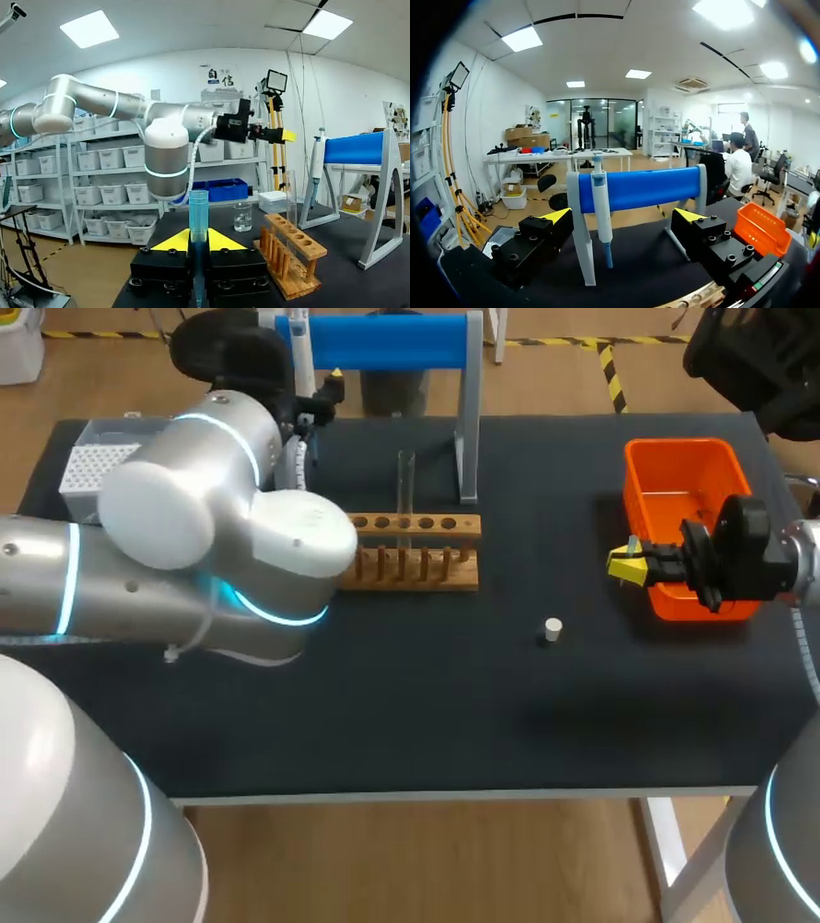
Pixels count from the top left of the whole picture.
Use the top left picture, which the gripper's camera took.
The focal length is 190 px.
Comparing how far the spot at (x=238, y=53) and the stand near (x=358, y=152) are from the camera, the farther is the spot at (x=238, y=53).
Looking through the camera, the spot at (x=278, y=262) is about 0.31m away.
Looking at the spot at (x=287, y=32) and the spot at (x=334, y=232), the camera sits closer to the spot at (x=334, y=232).
